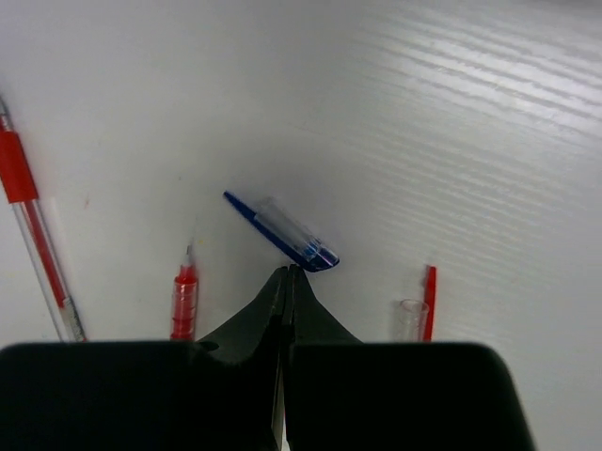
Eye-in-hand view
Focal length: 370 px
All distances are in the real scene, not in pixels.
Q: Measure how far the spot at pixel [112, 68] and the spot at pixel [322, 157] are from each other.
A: Approx. 3 inches
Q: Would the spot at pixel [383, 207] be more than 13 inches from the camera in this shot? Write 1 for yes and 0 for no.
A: 0
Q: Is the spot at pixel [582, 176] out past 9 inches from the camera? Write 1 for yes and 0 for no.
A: 0
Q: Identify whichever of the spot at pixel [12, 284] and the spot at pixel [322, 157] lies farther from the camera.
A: The spot at pixel [12, 284]
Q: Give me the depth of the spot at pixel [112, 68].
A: Approx. 6 inches
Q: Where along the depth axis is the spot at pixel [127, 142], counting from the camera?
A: Approx. 6 inches
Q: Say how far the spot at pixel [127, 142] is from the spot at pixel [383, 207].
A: Approx. 4 inches
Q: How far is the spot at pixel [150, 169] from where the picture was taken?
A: Approx. 6 inches
